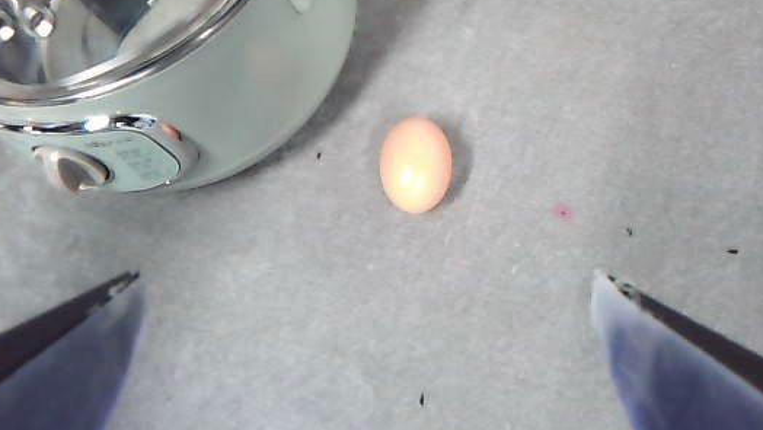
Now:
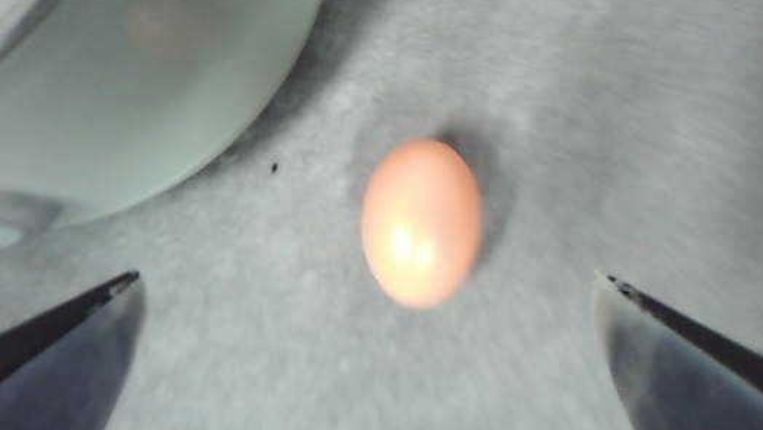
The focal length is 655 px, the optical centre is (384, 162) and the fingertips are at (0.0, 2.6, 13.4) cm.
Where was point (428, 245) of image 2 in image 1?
[422, 171]
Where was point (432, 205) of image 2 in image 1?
[422, 151]
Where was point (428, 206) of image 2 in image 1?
[420, 151]
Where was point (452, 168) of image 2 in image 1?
[433, 131]
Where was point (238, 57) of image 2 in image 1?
[303, 75]
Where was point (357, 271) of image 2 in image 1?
[377, 210]
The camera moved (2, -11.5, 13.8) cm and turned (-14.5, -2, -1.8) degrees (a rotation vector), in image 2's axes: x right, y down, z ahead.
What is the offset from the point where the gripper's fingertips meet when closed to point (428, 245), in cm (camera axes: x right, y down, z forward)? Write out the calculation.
Match in image 1: (422, 171)
Lens distortion: small
Corrected for the turn = (422, 171) rotated by (14.5, 2, 1.8) degrees = (449, 4)
Shift in y = 4 - 245 = -241 px
Pixels from centre = 4 - 162 = -158 px
Depth = (focal length × move down - pixels from centre × move ahead) / shift = (655 × (-11.5) - (-158) × 13.8) / (-241) = (-7532.5 - (-2180.4)) / (-241) = -5352.1 / (-241) = 22.2 cm
Right of the camera = (x - centre x) × depth / focal length = (428 - 384) × 22.2 / 655 = 1.5 cm
Down from the camera = (y - centre y) × depth / focal length = (245 - 162) × 22.2 / 655 = 2.8 cm
Offset = (right, down, depth) - fingertips = (1.5, 2.8, 22.2) - (0.0, 2.6, 13.4) = (1.5, 0.2, 8.8) cm
Is that point where the fingertips would close? no
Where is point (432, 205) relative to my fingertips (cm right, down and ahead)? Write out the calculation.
Match in image 1: (422, 151)
Lens distortion: small
Corrected for the turn = (422, 151) rotated by (14.5, 2, 1.8) degrees = (450, -18)
Shift in y = -18 - 205 = -223 px
Pixels from centre = -18 - 162 = -180 px
Depth = (focal length × move down - pixels from centre × move ahead) / shift = (655 × (-11.5) - (-180) × 13.8) / (-223) = (-7532.5 - (-2484)) / (-223) = -5048.5 / (-223) = 22.6 cm
Right of the camera = (x - centre x) × depth / focal length = (432 - 384) × 22.6 / 655 = 1.7 cm
Down from the camera = (y - centre y) × depth / focal length = (205 - 162) × 22.6 / 655 = 1.5 cm
Offset = (right, down, depth) - fingertips = (1.7, 1.5, 22.6) - (0.0, 2.6, 13.4) = (1.7, -1.1, 9.2) cm
Is that point where the fingertips would close? no
